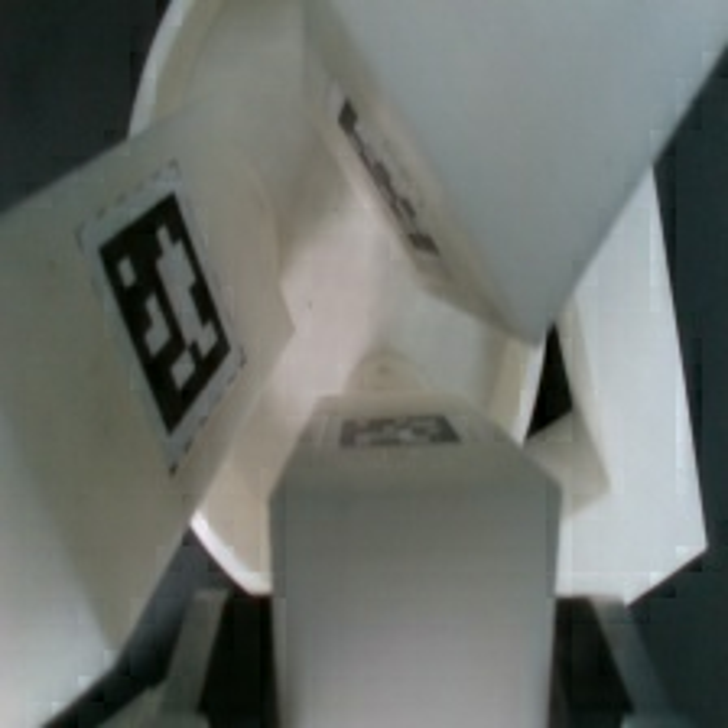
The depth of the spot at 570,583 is 13.6cm.
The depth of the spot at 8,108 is 14.7cm.
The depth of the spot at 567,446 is 14.7cm.
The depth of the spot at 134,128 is 11.9cm.
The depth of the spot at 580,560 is 13.5cm.
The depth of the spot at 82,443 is 7.2cm.
